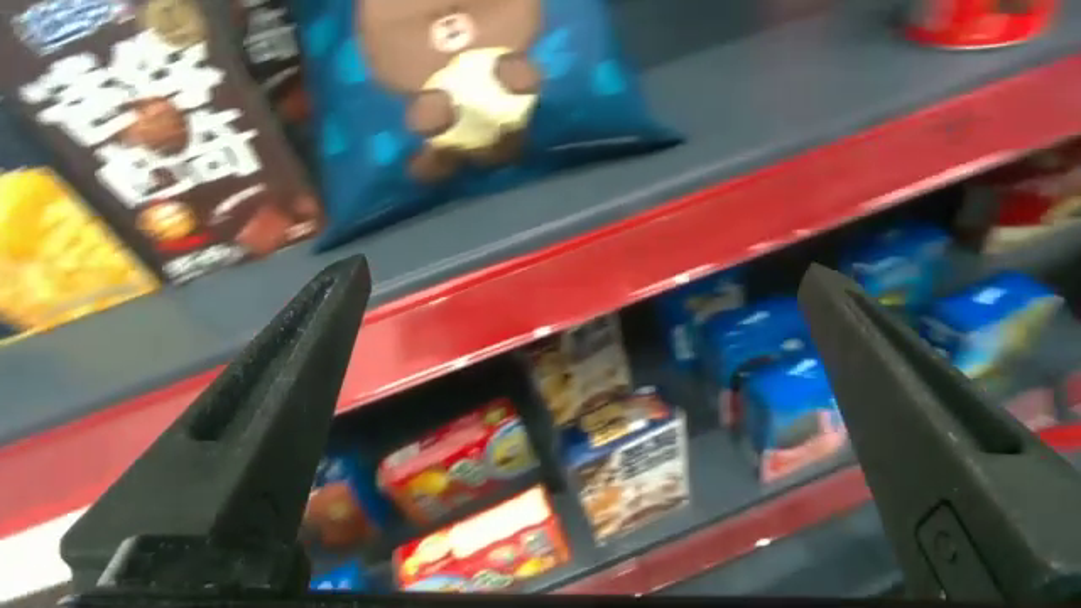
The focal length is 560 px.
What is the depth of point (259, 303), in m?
0.28
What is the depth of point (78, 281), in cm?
29.7
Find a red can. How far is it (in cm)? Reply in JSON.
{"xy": [970, 27], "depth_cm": 31.3}
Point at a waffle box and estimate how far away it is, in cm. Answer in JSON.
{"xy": [625, 439], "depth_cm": 48.1}
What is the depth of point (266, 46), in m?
0.40
